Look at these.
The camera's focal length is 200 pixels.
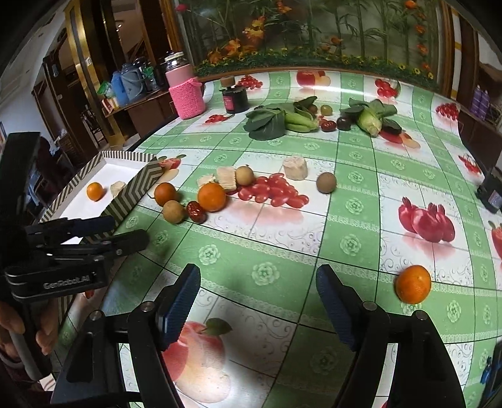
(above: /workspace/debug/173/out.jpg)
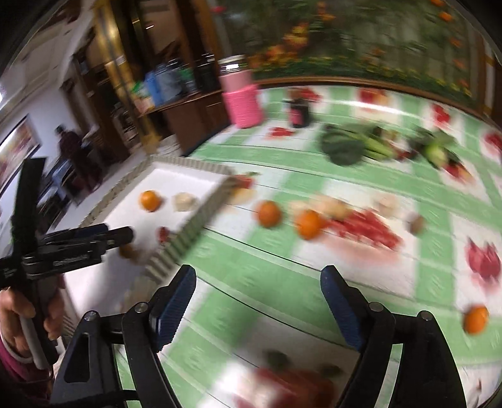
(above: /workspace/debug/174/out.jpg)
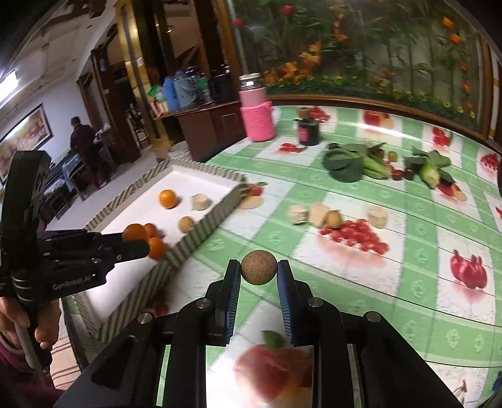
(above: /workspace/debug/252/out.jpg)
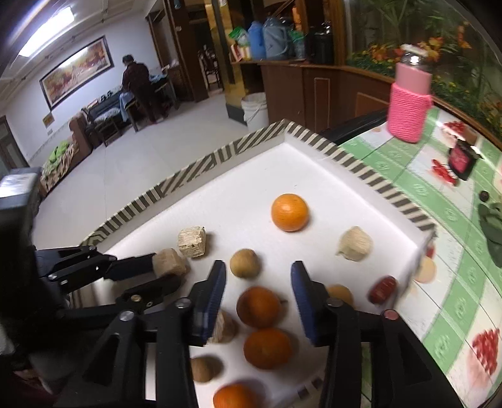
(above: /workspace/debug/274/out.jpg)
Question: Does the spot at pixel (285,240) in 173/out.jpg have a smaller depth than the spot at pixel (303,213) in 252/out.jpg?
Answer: Yes.

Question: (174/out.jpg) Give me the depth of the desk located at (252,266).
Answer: 19.5 cm.

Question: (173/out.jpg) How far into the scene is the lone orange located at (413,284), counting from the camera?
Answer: 10.0 cm.

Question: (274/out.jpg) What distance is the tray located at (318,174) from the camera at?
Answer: 22.0 cm.

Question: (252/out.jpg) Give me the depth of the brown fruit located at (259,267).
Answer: 11.0 cm.

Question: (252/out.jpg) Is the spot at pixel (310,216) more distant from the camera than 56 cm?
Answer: No.

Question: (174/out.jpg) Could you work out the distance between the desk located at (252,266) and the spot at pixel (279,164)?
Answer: 18.0 cm.

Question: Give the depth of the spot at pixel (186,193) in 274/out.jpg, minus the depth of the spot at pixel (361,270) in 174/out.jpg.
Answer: 6.0 cm.

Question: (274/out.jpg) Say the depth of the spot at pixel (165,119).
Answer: 287.5 cm.

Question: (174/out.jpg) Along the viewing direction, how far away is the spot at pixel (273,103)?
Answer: 53.6 cm.

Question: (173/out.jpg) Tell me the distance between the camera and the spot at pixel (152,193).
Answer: 26.7 cm.

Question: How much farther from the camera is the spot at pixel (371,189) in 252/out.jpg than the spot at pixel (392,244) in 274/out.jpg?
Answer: 13.4 cm.

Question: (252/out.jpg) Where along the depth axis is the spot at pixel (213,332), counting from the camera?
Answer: 6.4 cm.

